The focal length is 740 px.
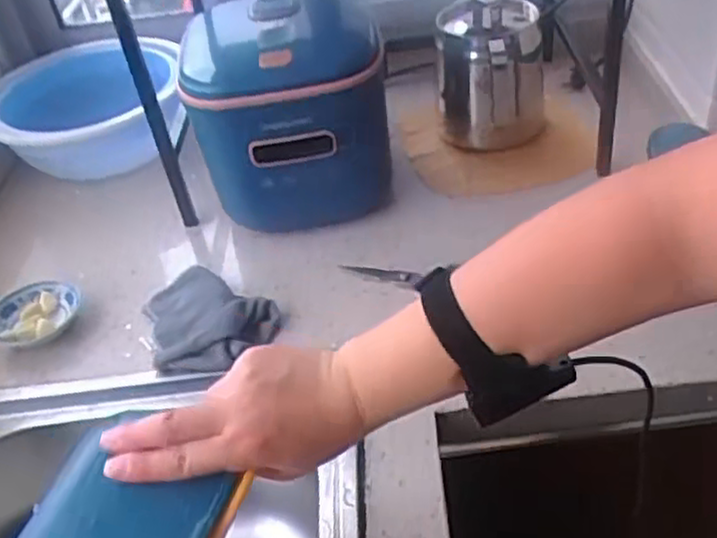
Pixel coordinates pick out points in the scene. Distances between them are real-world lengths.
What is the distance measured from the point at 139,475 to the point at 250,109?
0.44 m

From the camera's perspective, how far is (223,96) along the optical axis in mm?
752

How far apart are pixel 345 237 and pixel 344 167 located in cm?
8.5

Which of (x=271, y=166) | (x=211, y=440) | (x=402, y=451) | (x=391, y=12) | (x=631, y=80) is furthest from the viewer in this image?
(x=391, y=12)

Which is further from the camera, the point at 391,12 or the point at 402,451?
the point at 391,12

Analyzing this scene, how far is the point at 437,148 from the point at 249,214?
0.28 m

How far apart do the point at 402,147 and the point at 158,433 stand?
0.68m

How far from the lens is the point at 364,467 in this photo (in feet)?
2.04

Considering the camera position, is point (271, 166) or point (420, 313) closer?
point (420, 313)

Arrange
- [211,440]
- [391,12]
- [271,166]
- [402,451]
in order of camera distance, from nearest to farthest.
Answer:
[211,440], [402,451], [271,166], [391,12]

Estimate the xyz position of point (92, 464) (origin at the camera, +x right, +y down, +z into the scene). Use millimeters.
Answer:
(-148, 109, 425)

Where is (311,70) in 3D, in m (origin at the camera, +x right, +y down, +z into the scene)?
(-0.065, -0.278, 1.047)

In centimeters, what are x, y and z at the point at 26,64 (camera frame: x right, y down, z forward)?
(-48.2, -29.7, 111.4)

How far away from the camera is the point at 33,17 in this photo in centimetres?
113.6

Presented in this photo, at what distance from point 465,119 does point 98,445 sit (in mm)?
796

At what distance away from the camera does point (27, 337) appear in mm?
792

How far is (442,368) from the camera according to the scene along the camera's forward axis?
407 mm

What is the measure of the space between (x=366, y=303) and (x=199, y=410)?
0.39 meters

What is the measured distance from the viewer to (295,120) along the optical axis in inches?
30.40

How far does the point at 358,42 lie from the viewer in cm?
100.8

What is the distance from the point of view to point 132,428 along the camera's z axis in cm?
42.0

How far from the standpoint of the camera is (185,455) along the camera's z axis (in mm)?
414

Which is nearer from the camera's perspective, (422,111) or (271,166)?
(271,166)
